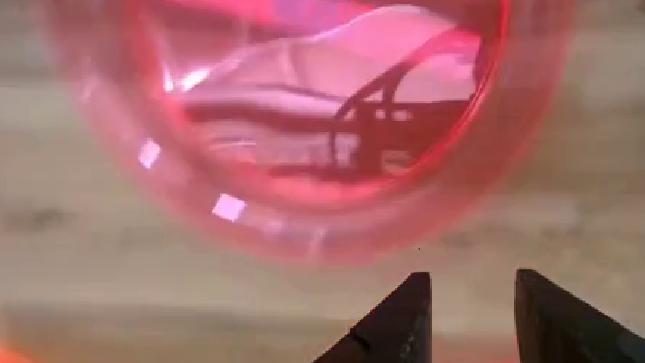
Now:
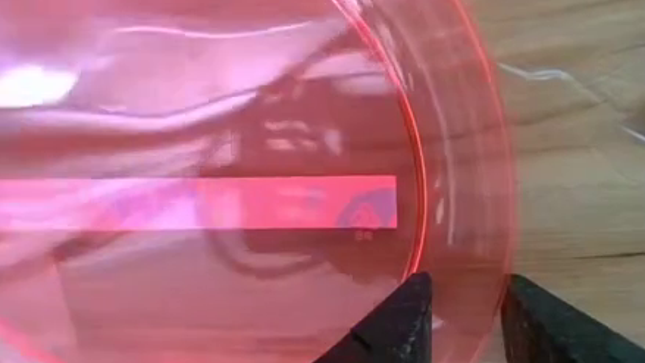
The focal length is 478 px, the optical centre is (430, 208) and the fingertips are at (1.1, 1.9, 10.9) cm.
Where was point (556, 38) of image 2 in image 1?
out of view
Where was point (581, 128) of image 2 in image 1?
[608, 12]
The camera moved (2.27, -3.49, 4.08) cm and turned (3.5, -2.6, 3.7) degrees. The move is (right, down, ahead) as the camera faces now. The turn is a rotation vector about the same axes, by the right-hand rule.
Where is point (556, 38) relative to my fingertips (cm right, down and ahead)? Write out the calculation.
Same point in image 1: out of view, so can't triangulate
Depth by eye ≈ 9.1 cm
Right of the camera = (x − centre x) × depth / focal length = (556 − 430) × 9.1 / 478 = 2.4 cm
Down from the camera = (y − centre y) × depth / focal length = (38 − 208) × 9.1 / 478 = -3.2 cm
Offset = (right, down, depth) − fingertips = (2.4, -3.2, 9.1) − (1.1, 1.9, 10.9) = (1.3, -5.1, -1.8) cm
Would the fingertips close on that exact spot? no
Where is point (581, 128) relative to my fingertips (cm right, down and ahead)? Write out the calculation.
Same point in image 1: (608, 12)
Lens distortion: small
Corrected for the turn = (608, 12) rotated by (-3.5, 2.6, -3.7) degrees = (616, 31)
Parallax in y = 31 − 128 = -97 px
Pixels from centre = 31 − 208 = -177 px
Depth = (focal length × move down − pixels from centre × move ahead) / parallax = (478 × (-3.49) − (-177) × 4.08) / (-97) = (-1668.22 − (-722.16)) / (-97) = -946.06 / (-97) = 9.8 cm
Right of the camera = (x − centre x) × depth / focal length = (581 − 430) × 9.8 / 478 = 3.1 cm
Down from the camera = (y − centre y) × depth / focal length = (128 − 208) × 9.8 / 478 = -1.6 cm
Offset = (right, down, depth) − fingertips = (3.1, -1.6, 9.8) − (1.1, 1.9, 10.9) = (2.0, -3.5, -1.1) cm
Would the fingertips close on that exact spot? no
